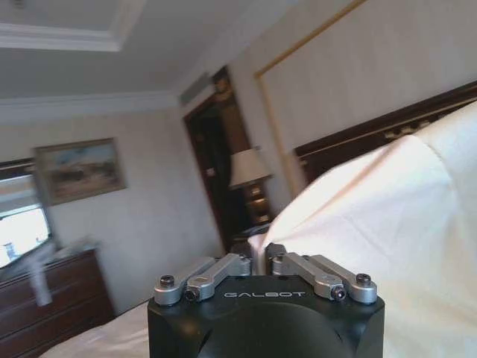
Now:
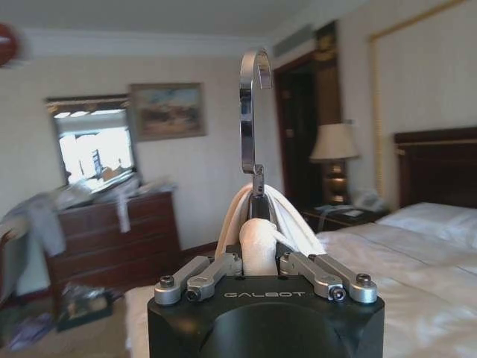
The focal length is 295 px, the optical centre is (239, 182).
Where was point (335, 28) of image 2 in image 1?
[227, 72]
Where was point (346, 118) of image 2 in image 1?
[254, 145]
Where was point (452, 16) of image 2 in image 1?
[308, 48]
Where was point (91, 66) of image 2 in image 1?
out of view
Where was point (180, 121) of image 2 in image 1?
[96, 177]
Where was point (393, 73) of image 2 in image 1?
[281, 99]
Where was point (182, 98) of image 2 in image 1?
[95, 154]
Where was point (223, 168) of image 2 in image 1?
[150, 217]
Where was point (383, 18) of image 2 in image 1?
[261, 57]
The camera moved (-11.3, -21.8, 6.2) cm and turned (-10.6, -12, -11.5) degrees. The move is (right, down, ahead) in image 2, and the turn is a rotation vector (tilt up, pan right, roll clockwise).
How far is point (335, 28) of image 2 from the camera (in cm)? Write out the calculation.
Match in image 1: (227, 72)
Lens distortion: small
Corrected for the turn = (227, 72) rotated by (10.6, 12, 11.5) degrees = (322, 8)
Disparity in y = 8 - 28 = -20 px
Pixels from centre = 8 - 182 = -174 px
Depth = (focal length * move down - pixels from centre * move ahead) / disparity = (295 * (-21.8) - (-174) * 6.2) / (-20) = (-6431 - (-1078.8)) / (-20) = -5352.2 / (-20) = 267.6 cm
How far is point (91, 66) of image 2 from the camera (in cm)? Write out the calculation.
Match in image 1: out of view, so can't triangulate
Depth by eye ~ 289.5 cm
